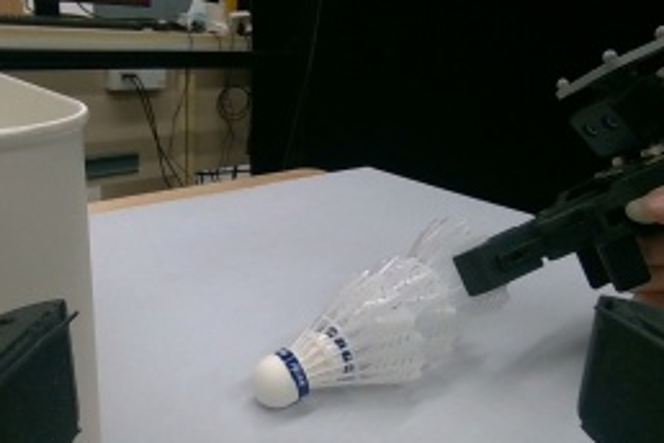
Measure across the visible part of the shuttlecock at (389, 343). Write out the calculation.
True span ≈ 5.8 cm
Endpoints: (348, 285), (415, 380)
Span in pixels = √((415 - 348)² + (380 - 285)²) = 116 px
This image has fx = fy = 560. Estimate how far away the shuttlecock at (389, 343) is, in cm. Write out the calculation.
Distance from the camera = focal length · true span / span in pixels = 560 · 5.8 / 116 = 28.0 cm
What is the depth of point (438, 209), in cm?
58.8
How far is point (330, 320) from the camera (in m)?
0.28
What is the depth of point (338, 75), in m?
1.55
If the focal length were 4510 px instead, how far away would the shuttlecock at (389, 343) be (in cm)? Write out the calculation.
Distance from the camera = focal length · true span / span in pixels = 4510 · 5.8 / 116 = 225.5 cm
